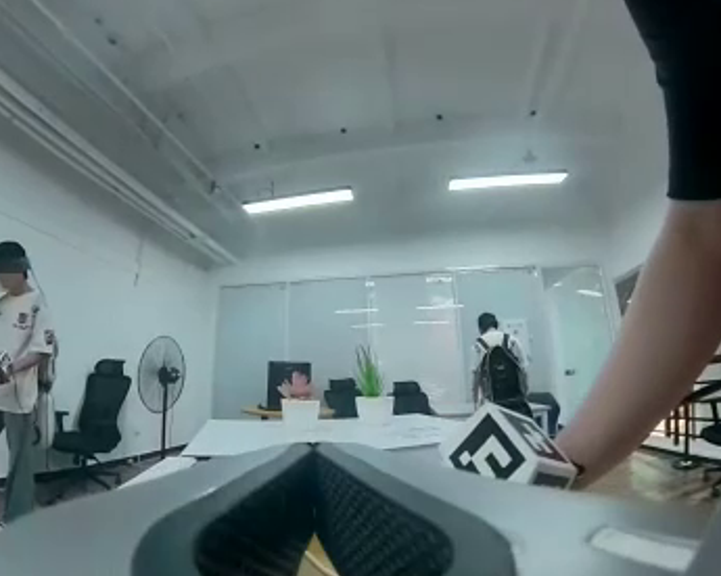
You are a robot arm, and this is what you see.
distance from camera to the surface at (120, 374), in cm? Approximately 240.5 cm.
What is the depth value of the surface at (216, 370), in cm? 413.0 cm from the camera.
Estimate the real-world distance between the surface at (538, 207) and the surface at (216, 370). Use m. Around 5.167 m.
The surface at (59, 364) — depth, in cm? Roughly 199.0 cm.
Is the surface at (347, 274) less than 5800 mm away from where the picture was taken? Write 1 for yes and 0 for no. 1
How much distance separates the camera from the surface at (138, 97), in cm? It's 254.3 cm away.
